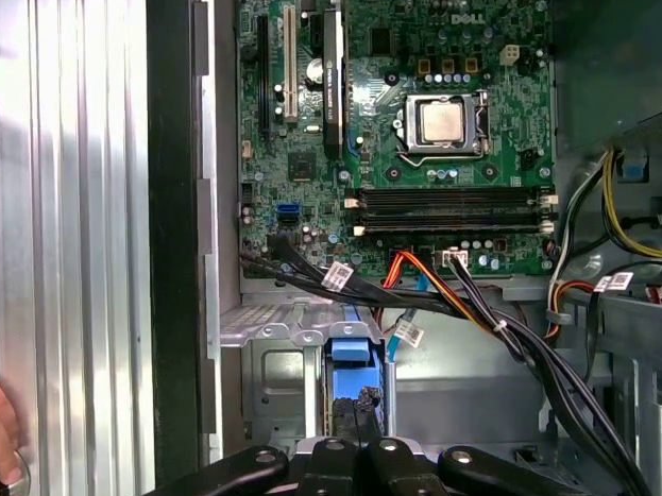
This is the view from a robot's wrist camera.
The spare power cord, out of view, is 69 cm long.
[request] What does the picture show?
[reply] An open computer case with a green Dell motherboard, black and colored cables, and a blue plastic part, with a black gripper at the bottom edge.
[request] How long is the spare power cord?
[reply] 69 cm long
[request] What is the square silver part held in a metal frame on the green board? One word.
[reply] CPU
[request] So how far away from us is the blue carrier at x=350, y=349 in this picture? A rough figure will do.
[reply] about 18 centimeters
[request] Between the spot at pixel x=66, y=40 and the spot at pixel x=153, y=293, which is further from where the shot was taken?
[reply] the spot at pixel x=66, y=40
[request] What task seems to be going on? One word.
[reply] Disassembly
